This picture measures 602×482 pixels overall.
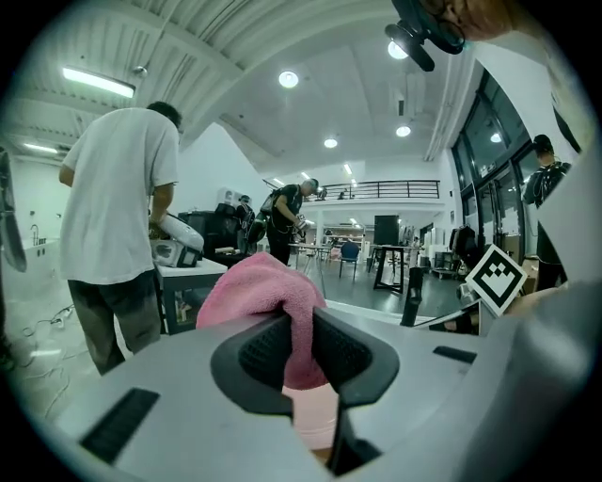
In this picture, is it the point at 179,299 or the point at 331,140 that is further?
the point at 331,140

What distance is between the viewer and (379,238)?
2.256 metres

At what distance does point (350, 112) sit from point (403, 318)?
22.164 ft

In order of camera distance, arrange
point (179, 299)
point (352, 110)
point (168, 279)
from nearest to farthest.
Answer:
point (168, 279), point (179, 299), point (352, 110)

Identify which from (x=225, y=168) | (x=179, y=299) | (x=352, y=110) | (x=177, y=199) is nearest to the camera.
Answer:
(x=179, y=299)

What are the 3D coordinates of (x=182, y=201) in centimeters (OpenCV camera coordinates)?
(-211.8, -66.2, 211.9)

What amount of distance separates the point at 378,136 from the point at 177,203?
7.640 meters

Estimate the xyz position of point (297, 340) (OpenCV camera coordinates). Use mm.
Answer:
(-2, 77, 94)

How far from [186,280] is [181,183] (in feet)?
7.674

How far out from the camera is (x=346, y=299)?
184.9 centimetres

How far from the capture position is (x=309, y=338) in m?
0.095

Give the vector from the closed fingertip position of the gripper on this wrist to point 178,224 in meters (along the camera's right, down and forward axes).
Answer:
(-0.792, -0.144, 0.645)

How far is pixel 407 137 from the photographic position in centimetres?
456.9

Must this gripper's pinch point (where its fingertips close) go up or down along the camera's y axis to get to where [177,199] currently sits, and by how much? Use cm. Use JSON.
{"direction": "up", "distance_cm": 73.8}

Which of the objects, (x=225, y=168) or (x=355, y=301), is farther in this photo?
(x=225, y=168)

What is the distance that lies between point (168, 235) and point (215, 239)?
1.091m

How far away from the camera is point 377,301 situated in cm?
180.8

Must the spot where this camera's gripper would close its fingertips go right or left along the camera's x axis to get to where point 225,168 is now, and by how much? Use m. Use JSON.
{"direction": "left", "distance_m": 1.928}

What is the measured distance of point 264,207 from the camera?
5.405ft

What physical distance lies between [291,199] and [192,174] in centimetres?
219.2

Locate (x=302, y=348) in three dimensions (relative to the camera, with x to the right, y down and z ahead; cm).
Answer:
(0.2, 8.5, 9.5)

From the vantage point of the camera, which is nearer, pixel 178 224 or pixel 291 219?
pixel 178 224

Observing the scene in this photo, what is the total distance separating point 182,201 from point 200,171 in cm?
82.1

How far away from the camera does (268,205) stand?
1.632 meters

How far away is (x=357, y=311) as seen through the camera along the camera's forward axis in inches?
17.55

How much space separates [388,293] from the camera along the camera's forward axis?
2.115 metres

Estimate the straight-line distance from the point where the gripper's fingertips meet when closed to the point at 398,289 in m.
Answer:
2.821
